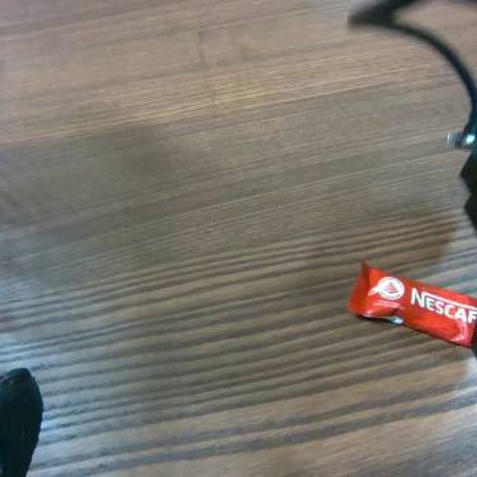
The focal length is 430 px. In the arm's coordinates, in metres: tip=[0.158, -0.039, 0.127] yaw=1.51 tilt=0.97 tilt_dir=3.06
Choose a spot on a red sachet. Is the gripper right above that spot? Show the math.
Red sachet: at (416, 305)
Where the gripper would land: (255, 441)
Gap right in the picture ≈ 0.091 m
Gap up in the picture ≈ 0.070 m
Picture right, in the arm's axes = (cos(yaw), sin(yaw)) = (cos(1.51), sin(1.51)) = (0.061, 0.998)
Picture up, in the arm's axes = (-sin(yaw), cos(yaw)) = (-0.998, 0.061)
Move = gap right × picture right + gap up × picture up = 0.091 × (0.061, 0.998) + 0.070 × (-0.998, 0.061) = (-0.064, 0.095) m
New position = tip + move = (0.158, -0.039) + (-0.064, 0.095) = (0.094, 0.056) m
Distance to move = √((-0.064)² + 0.095²) = 0.115 m
Lined up (within 0.02 m)? 0.115 ≥ 0.02, so no
